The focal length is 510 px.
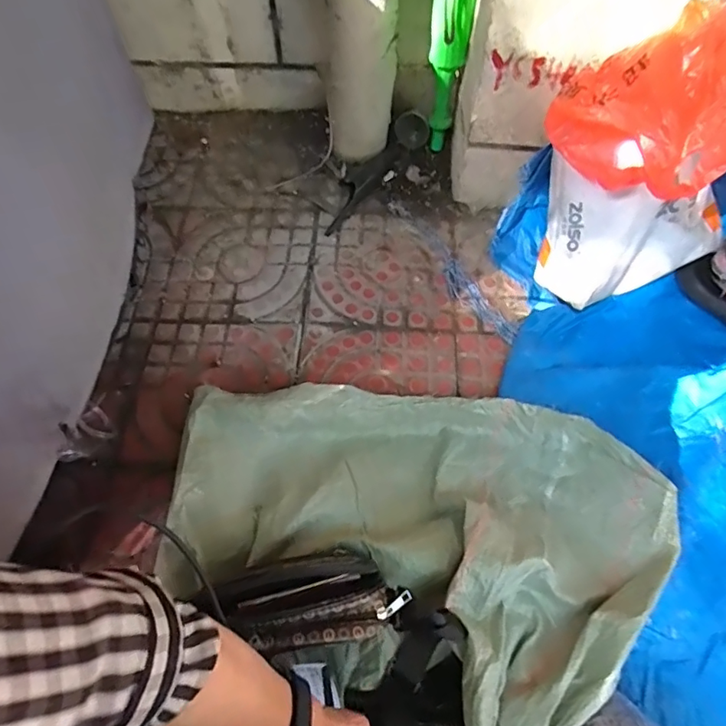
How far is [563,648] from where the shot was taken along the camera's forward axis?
0.570 metres

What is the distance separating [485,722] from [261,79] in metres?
1.067

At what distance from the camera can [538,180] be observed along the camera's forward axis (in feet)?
2.706

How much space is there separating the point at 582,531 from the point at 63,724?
1.998 feet

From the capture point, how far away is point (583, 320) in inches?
31.83

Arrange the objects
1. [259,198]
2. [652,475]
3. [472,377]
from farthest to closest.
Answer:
[259,198]
[472,377]
[652,475]

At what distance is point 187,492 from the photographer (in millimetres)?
633

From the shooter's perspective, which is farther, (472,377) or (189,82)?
(189,82)

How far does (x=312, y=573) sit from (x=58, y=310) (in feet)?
1.339

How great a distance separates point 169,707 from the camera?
0.286 meters

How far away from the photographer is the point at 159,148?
1.008 metres

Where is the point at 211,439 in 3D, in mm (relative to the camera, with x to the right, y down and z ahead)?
(-199, 101, 668)

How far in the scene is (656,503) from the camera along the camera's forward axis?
631 millimetres

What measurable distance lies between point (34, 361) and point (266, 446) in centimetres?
28.4

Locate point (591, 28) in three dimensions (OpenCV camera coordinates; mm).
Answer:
(304, -445, 675)

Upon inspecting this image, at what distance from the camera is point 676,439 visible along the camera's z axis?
73.4cm

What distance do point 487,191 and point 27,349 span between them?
2.415 feet

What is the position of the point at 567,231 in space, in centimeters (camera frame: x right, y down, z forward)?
(29.8, -19.1, 73.8)

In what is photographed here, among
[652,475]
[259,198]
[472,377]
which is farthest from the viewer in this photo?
[259,198]

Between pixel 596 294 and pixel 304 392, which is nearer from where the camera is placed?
pixel 304 392

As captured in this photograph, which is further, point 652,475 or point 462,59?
point 462,59

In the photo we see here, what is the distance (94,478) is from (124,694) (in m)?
0.510

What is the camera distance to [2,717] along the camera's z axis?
0.649 ft
